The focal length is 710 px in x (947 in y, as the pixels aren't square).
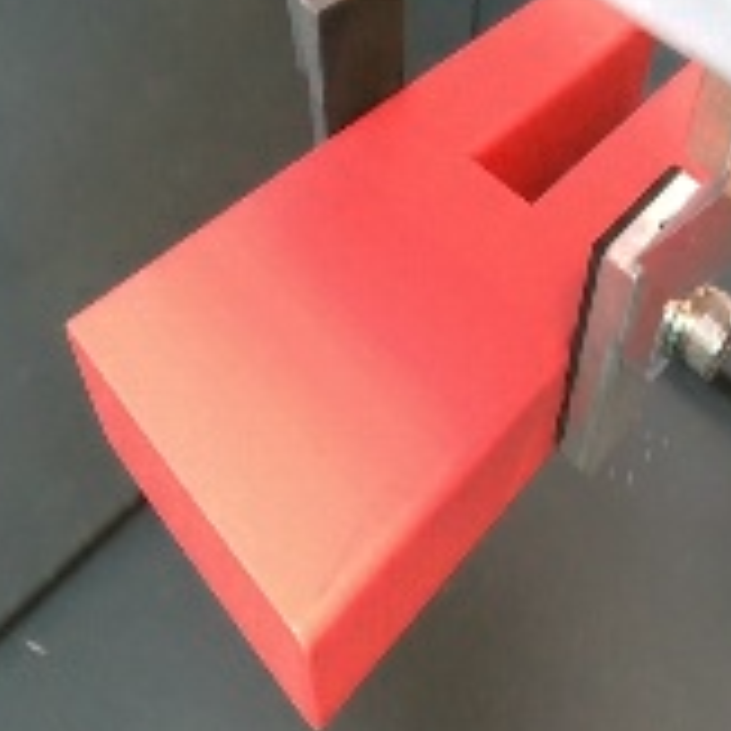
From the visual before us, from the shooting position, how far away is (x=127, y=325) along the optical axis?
0.130 metres

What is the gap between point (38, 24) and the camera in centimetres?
26.2

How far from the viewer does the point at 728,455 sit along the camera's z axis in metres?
0.273

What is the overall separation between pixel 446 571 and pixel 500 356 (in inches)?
1.21

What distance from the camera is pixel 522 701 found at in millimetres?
230

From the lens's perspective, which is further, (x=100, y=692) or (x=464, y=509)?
(x=100, y=692)

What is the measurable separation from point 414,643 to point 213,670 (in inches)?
2.78

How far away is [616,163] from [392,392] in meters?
0.071

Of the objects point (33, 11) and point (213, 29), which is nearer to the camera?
point (33, 11)

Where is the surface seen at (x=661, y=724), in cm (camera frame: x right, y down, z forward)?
(9.9, 9.0, 22.2)

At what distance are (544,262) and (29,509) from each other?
20.1 centimetres

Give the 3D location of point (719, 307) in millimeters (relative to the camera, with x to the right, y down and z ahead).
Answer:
(56, -7, 108)

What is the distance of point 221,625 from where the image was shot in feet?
0.829

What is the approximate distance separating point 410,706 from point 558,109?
0.150 meters

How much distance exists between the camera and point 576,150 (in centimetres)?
18.2

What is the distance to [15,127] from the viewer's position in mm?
257

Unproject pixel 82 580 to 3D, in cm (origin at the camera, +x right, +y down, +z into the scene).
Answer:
(-10.5, 6.0, 26.5)

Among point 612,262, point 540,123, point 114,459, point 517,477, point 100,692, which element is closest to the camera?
point 612,262

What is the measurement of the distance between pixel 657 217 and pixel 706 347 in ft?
0.058

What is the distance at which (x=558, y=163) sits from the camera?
17.9 centimetres

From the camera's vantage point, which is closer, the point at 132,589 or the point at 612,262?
the point at 612,262

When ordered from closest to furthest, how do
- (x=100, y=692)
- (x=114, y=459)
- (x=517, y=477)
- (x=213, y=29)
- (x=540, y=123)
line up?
(x=517, y=477) < (x=540, y=123) < (x=100, y=692) < (x=114, y=459) < (x=213, y=29)

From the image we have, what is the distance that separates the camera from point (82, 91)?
26.8 cm
